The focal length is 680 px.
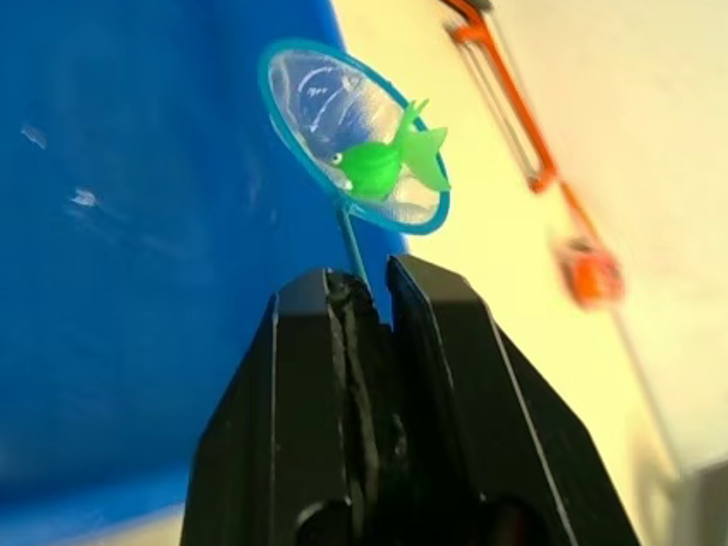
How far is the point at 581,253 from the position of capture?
539 mm

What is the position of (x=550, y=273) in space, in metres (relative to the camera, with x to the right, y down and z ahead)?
(0.137, 0.000, 0.507)

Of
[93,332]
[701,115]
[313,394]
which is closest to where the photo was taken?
[313,394]

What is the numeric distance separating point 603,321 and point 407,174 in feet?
1.279

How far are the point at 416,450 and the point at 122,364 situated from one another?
17.9cm

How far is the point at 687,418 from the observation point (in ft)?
1.842

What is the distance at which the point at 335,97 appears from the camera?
0.200m

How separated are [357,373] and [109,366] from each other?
0.172m

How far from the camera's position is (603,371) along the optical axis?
0.509m

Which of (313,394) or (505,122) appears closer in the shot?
(313,394)

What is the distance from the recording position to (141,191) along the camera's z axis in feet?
0.831

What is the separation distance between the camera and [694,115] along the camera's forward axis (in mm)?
522

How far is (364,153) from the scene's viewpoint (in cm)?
19.8

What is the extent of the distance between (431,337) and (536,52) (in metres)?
0.575

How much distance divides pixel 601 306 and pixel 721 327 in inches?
3.52

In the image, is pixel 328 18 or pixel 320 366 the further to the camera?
pixel 328 18

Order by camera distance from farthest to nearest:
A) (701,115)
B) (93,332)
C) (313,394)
(701,115) > (93,332) > (313,394)

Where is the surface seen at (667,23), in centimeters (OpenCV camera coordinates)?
(23.6, -19.5, 52.4)

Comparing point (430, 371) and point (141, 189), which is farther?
point (141, 189)

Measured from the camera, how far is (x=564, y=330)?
1.604ft

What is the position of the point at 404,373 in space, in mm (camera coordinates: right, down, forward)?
(4, 11, 74)

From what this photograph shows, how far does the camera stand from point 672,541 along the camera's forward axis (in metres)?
0.473

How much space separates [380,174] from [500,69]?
0.418m
